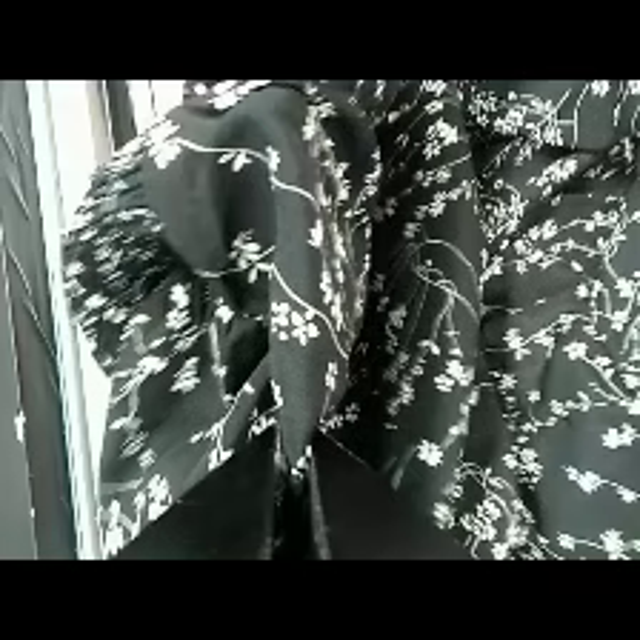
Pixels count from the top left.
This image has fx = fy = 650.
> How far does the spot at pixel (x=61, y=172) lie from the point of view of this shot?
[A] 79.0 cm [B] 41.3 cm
[B] 41.3 cm
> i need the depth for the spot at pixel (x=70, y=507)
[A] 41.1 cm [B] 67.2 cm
[A] 41.1 cm
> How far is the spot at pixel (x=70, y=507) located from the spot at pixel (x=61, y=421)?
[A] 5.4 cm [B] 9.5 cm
[A] 5.4 cm
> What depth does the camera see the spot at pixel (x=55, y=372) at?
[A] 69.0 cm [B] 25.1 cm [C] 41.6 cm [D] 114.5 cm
[C] 41.6 cm
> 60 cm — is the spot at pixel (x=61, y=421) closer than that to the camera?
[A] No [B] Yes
[B] Yes
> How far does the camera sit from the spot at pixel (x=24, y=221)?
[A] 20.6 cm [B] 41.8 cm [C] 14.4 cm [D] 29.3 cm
[B] 41.8 cm
